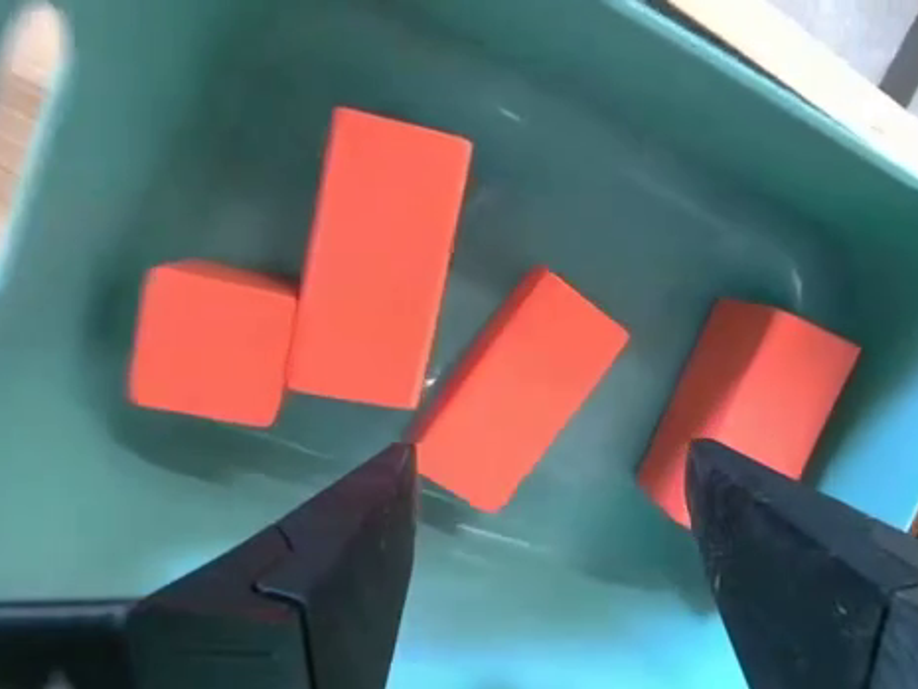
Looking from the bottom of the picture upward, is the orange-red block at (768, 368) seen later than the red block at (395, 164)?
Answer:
no
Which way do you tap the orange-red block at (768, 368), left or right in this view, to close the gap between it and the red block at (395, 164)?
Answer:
left
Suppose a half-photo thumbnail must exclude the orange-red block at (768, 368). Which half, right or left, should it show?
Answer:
left
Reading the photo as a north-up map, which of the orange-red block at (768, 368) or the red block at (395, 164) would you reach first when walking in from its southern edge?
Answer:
the orange-red block
